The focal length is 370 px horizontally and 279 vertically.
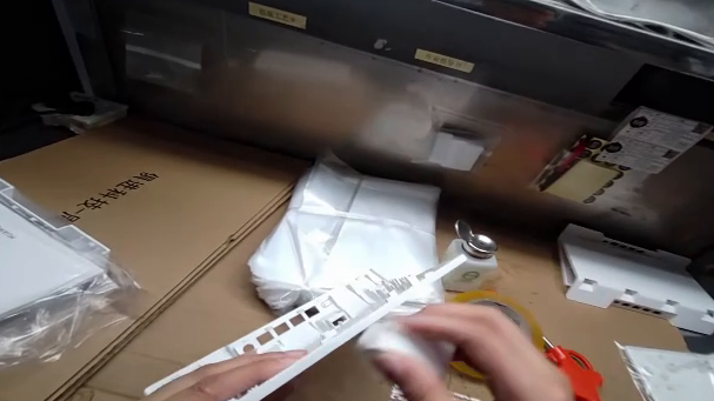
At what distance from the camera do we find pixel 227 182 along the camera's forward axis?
22.41 inches

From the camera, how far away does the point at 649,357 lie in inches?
16.58

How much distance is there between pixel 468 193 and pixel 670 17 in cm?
37.7

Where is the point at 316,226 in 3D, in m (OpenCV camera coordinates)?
(-0.049, 0.044, 0.481)

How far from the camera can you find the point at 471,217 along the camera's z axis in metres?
0.618

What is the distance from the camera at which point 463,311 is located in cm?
18.9

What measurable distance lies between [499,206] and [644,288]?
26.3 cm

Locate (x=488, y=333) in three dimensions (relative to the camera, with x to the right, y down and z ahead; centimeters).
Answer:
(6.3, 8.4, 16.7)

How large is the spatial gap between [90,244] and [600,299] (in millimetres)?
630

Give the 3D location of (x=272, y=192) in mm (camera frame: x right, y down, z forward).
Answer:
(-120, -15, 561)

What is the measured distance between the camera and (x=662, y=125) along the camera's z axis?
428 mm

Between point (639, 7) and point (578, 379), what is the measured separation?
53.6 cm

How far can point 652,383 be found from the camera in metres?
0.391

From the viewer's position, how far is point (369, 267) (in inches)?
16.33

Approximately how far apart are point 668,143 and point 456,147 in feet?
0.912

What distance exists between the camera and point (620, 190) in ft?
1.734

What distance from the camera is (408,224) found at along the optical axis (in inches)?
20.61

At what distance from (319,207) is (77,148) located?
386mm
